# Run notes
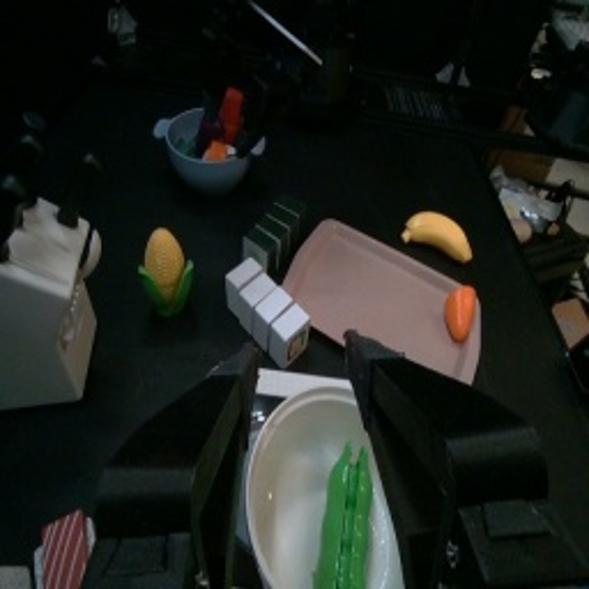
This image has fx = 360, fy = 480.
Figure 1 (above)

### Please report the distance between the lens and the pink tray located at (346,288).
440 mm

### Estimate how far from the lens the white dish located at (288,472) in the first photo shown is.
291 mm

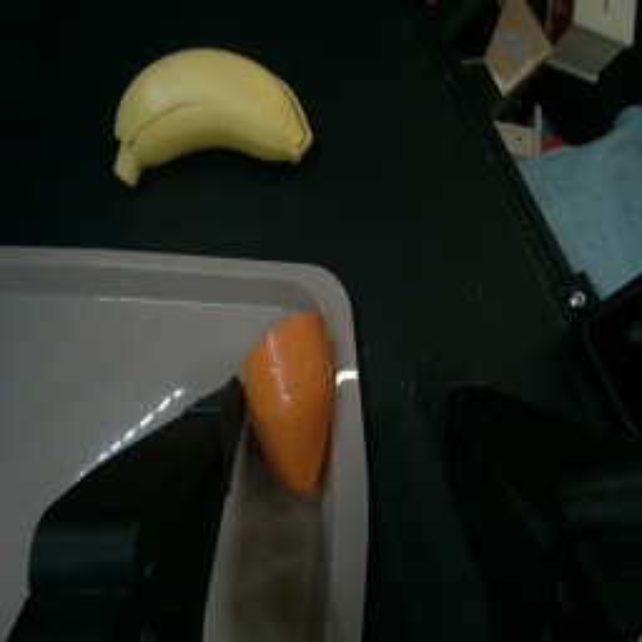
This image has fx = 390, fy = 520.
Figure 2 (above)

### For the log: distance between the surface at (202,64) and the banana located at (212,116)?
21 mm

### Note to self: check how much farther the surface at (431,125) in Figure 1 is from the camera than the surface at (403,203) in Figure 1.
143 mm

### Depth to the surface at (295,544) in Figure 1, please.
270 mm

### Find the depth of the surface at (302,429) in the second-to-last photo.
296 mm

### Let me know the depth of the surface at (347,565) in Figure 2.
148 mm

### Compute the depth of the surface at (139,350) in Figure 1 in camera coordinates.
370 mm

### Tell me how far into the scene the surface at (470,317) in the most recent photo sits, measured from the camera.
193 mm

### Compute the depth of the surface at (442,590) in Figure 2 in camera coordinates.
159 mm

